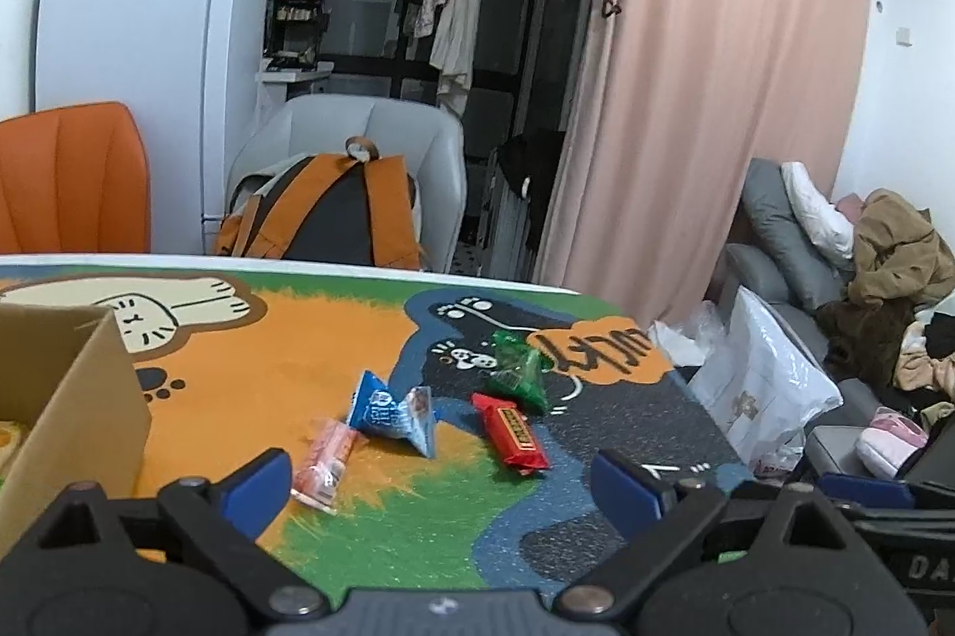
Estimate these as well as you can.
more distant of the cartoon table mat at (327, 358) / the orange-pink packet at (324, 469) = cartoon table mat
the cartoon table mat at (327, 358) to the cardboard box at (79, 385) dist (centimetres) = 22.5
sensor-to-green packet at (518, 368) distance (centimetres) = 36.2
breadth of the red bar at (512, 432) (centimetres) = 2.7
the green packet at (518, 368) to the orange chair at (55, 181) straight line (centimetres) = 107.4
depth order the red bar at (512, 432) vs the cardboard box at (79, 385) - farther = red bar
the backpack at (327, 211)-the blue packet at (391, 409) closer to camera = blue packet
